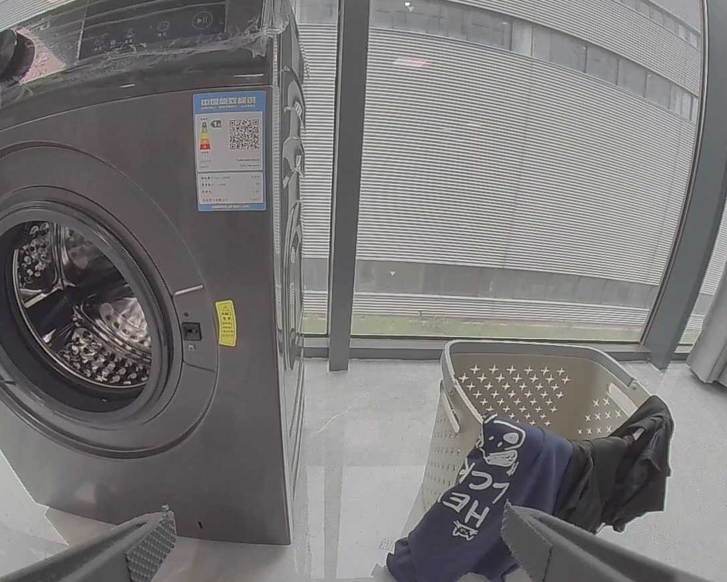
Is the separation between the washing machine at pixel x=131, y=267 and the camera under 20 in?
Options: No | Yes
-> Yes
Is distance camera to the point at x=149, y=210 smaller than 30 in?
Options: Yes | No
-> Yes
Could you check if the drum at pixel x=77, y=317 is closer to the camera than 18 in?
Options: Yes | No
-> No
What distance is there between the washing machine at pixel x=131, y=267 and the point at x=149, y=210?
Options: 2 in | 1 in | 3 in
-> 3 in
From the camera, how far is the point at x=585, y=490?
Options: 16 in | 9 in
-> 16 in
So how far away from us is the point at x=342, y=474 in this picture?
Options: 58 in | 14 in | 29 in
-> 29 in
Depth to the point at x=495, y=568, please.
Options: 160 in | 37 in | 77 in | 18 in
-> 18 in
